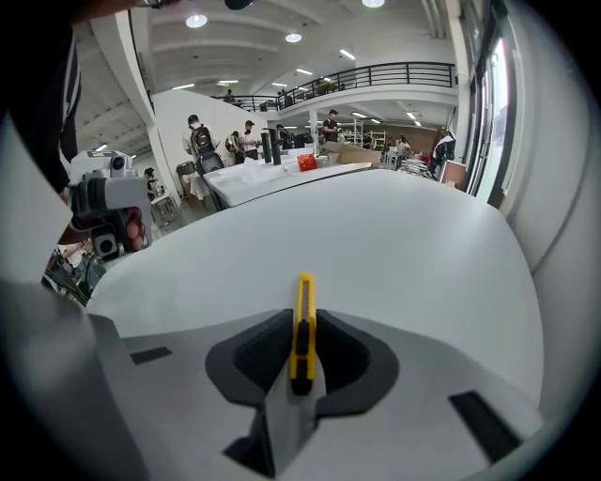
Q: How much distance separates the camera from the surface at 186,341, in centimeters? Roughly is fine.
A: 10
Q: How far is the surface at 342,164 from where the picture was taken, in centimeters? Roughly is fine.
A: 58
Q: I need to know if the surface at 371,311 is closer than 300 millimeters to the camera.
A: yes
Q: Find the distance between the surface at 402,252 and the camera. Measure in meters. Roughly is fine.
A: 0.19
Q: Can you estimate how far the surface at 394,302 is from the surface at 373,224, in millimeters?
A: 159
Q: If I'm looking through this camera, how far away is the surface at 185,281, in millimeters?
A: 158
